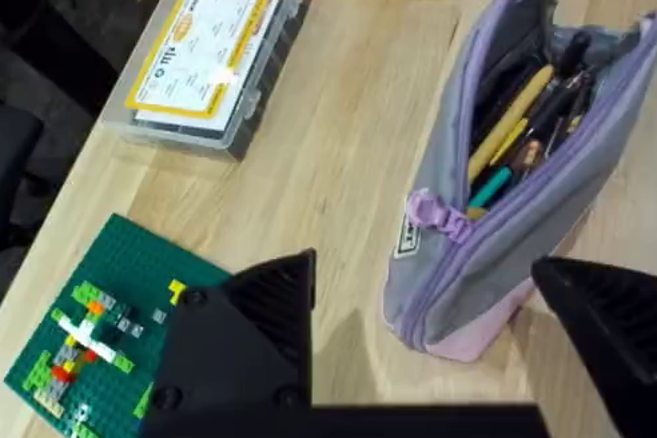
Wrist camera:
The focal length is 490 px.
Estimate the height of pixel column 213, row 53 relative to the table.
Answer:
1.5 inches
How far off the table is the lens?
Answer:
12.4 inches
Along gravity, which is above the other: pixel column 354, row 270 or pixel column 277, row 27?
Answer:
pixel column 277, row 27
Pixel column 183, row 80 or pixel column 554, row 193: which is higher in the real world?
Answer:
pixel column 554, row 193
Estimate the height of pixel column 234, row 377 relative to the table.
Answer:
9.1 inches
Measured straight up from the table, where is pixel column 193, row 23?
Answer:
1.5 inches
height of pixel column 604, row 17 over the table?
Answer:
0.0 inches
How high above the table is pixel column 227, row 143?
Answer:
1.0 inches
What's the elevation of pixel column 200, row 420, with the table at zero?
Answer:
9.4 inches
